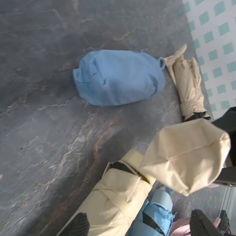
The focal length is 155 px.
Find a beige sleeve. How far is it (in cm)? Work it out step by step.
Location: (184, 158)
Endpoints: (168, 186), (206, 120)
Apparent size = √((206 - 168)² + (186 - 120)²) = 76 px
True size ≈ 6.0 cm
Depth = focal length × true size / apparent size = 155 × 6.0 / 76 = 12.2 cm
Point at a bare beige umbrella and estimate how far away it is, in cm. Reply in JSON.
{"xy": [115, 208], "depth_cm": 16.1}
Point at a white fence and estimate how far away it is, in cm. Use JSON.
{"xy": [223, 79], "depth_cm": 56.9}
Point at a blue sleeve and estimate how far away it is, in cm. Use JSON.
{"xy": [119, 76], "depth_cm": 19.3}
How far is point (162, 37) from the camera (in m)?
0.389
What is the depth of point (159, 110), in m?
0.337
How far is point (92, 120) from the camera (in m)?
0.214
